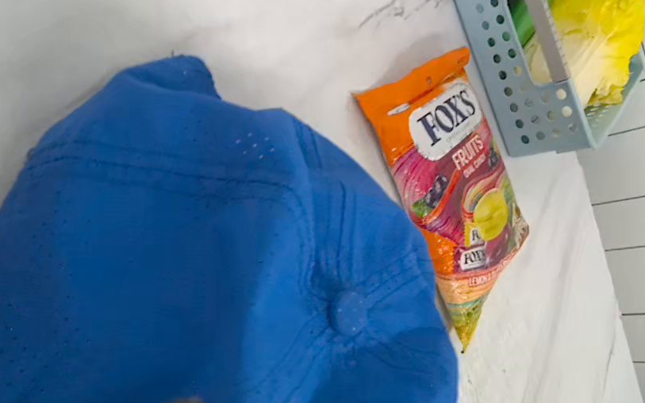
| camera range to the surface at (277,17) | 304 mm. |
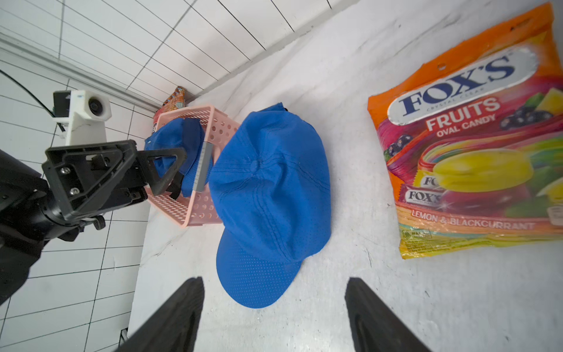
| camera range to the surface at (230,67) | 508 mm. |
